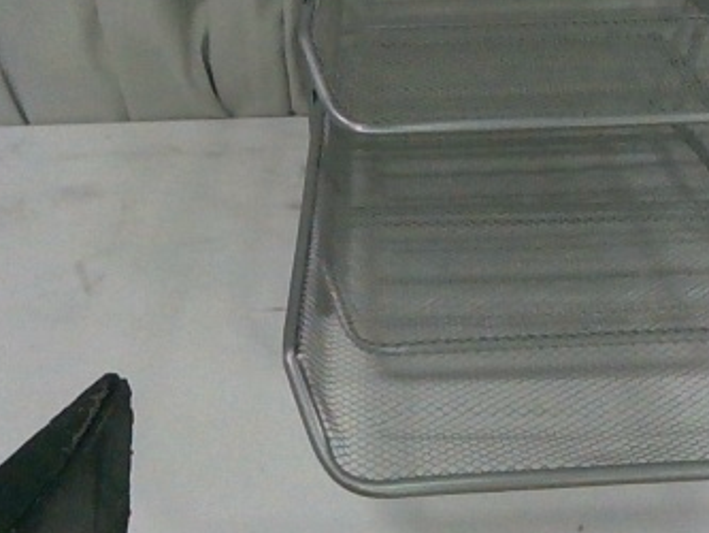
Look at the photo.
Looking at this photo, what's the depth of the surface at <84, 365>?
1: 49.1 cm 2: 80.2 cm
1
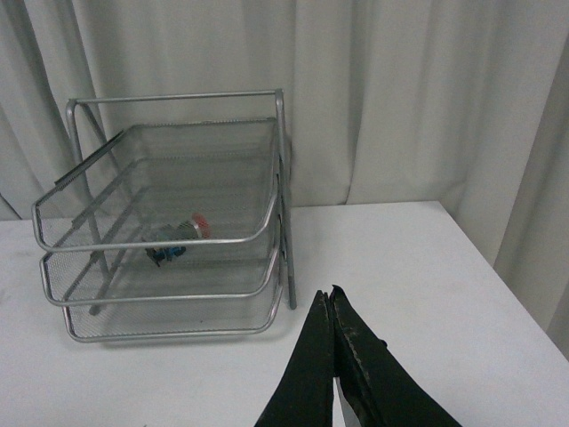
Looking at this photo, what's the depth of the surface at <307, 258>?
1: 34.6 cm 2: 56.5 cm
2
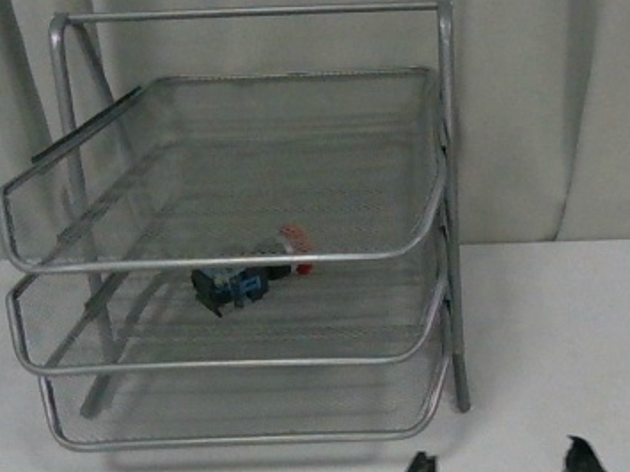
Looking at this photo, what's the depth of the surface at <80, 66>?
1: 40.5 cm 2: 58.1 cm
2
